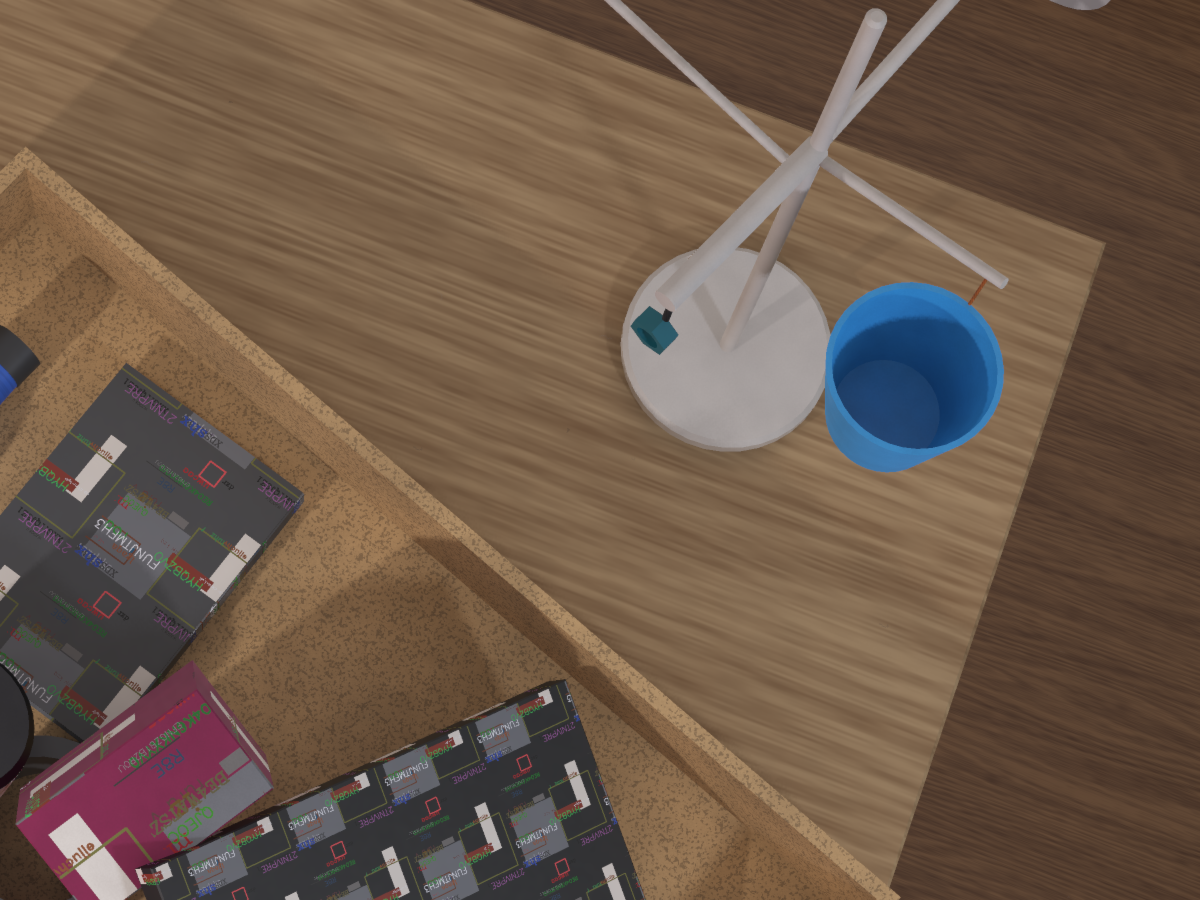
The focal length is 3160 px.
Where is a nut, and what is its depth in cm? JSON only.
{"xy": [654, 330], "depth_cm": 145.8}
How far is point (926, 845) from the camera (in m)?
2.582
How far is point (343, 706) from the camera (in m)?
1.672
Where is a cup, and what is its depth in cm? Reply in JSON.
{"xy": [909, 376], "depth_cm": 152.4}
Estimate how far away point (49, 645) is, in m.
1.648
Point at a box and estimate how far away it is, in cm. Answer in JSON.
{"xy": [143, 788], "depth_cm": 150.4}
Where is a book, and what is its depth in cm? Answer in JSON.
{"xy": [127, 551], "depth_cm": 166.6}
